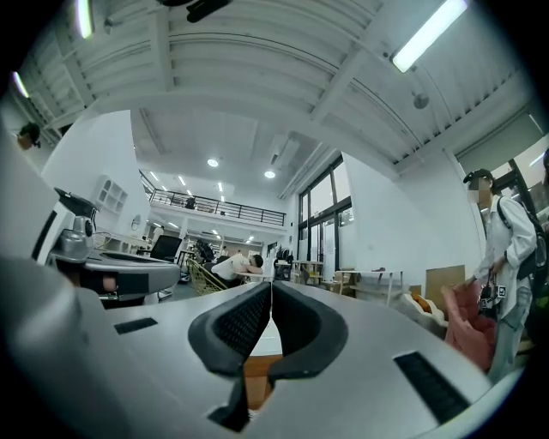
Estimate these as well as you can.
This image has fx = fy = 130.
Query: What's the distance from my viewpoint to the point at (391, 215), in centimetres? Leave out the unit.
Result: 189.8
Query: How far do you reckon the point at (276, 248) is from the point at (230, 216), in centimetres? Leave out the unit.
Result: 281.9
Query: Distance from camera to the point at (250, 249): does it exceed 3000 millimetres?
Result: Yep.
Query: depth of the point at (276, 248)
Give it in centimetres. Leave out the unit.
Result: 651.8
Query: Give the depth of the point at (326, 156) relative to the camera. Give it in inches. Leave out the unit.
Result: 161.2
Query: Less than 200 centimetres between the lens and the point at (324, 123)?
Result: Yep.
